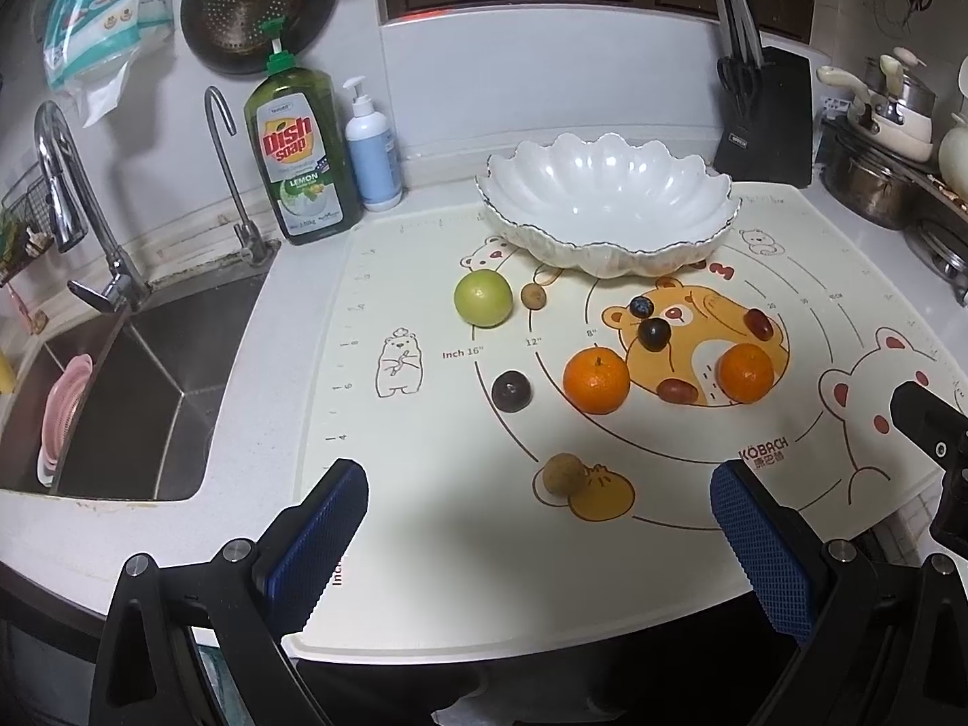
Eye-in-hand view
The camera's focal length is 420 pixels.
is the green fruit @ [481, 297] thinner than 6 centimeters across
[A] Yes [B] No
Answer:
[A]
camera to the tap @ [255, 248] distance pls
[A] 468.7 centimeters [B] 217.3 centimeters [C] 46.7 centimeters [D] 100.7 centimeters
Answer:
[C]
I want to know how far the white scalloped bowl is from the camera.
[A] 49.4 centimeters [B] 26.7 centimeters
Answer:
[A]
Can you tell how far the green fruit @ [481, 297] is from the camera?
[A] 33.2 centimeters [B] 18.5 centimeters
Answer:
[A]
